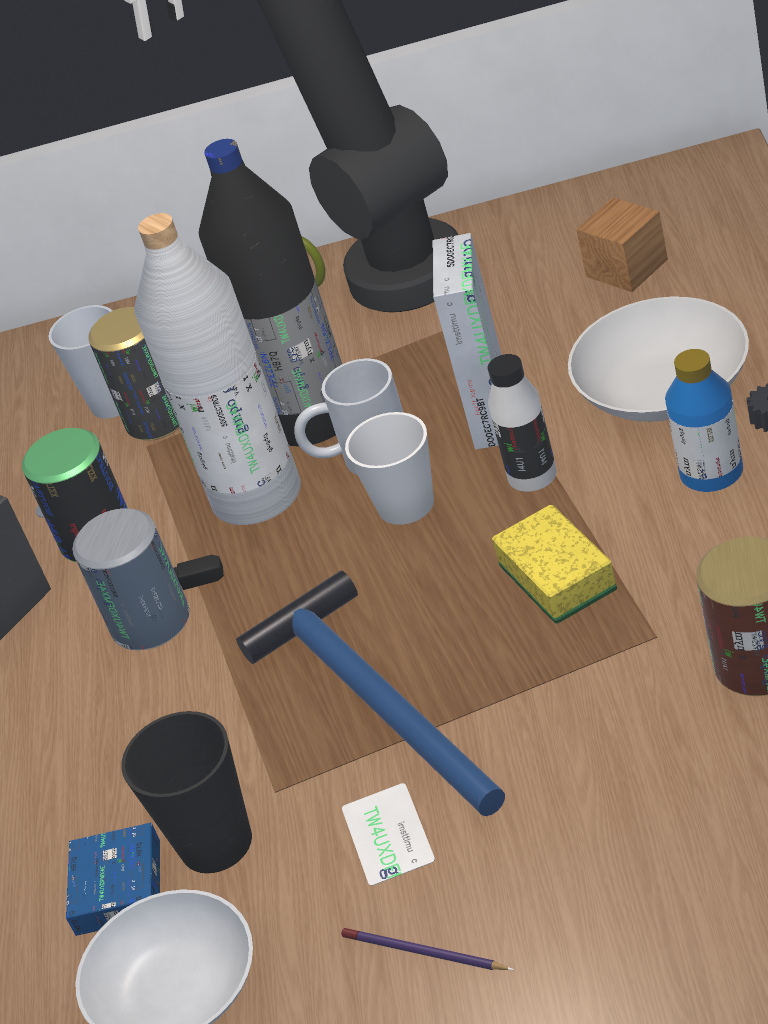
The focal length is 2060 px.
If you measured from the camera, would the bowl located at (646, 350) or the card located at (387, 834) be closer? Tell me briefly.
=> The card is the nearer one.
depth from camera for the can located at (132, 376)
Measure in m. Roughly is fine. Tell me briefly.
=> 2.0m.
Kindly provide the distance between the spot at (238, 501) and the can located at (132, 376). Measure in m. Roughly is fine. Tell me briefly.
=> I'd say 0.2m.
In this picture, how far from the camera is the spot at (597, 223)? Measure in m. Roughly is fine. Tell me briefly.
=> Maybe 2.0m.
